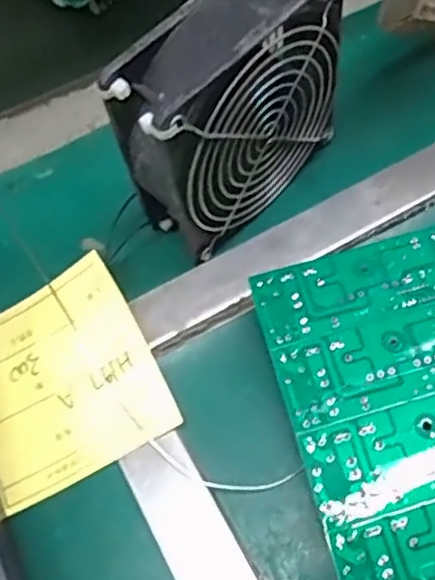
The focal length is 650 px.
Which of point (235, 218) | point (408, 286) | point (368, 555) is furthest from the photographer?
point (235, 218)

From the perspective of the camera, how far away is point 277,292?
330mm

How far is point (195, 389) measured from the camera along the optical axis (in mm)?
334

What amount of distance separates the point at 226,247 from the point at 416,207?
11.3 centimetres

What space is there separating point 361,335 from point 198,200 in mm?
102

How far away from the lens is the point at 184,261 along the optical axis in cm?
38.3

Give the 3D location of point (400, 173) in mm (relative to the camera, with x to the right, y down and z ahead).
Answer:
(110, -69, 378)

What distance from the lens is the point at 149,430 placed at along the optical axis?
12.59 inches

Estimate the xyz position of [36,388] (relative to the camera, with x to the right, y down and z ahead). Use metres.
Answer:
(-0.091, 0.051, 0.347)

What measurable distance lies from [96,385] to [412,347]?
160 mm

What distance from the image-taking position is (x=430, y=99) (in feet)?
1.439

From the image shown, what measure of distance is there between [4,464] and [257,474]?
4.88 inches

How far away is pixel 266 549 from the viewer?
294mm

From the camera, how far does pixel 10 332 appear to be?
0.360 metres

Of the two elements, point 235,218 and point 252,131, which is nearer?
point 252,131

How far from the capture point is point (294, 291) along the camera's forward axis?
1.074ft

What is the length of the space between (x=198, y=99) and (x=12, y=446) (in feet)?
0.631

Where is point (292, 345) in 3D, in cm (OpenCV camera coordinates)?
(3.7, 2.7, 31.3)

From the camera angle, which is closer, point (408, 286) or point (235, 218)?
point (408, 286)

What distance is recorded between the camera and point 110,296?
1.149 feet

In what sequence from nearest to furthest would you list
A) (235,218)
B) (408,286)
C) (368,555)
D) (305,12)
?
(368,555), (305,12), (408,286), (235,218)

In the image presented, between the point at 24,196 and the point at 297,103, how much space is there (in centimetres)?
17.5

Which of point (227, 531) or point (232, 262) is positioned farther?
point (232, 262)
